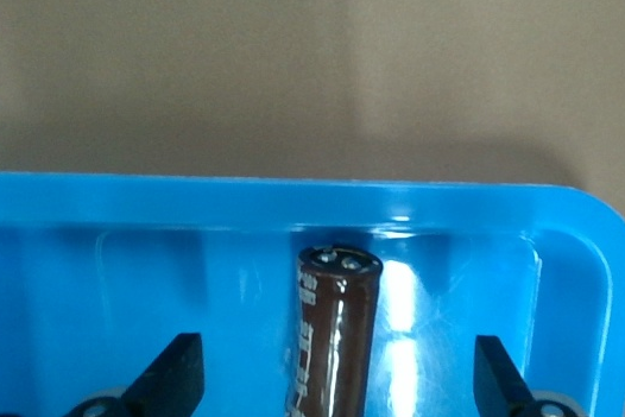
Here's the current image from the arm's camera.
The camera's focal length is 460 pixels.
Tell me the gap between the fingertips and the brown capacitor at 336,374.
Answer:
1.3 cm
